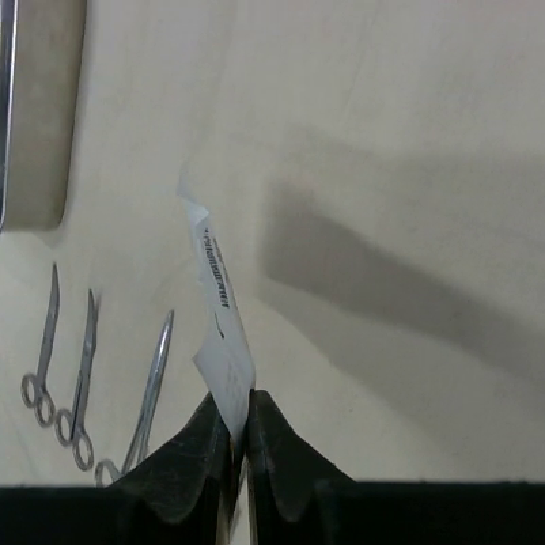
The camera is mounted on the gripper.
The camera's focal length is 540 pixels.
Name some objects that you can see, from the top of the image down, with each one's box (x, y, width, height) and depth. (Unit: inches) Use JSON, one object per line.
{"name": "metal surgical scissors", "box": [20, 264, 40, 164], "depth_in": 16.8}
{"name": "metal surgical scissors", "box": [54, 291, 45, 179], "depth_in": 15.2}
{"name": "metal surgical scissors", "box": [95, 310, 79, 177], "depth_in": 13.0}

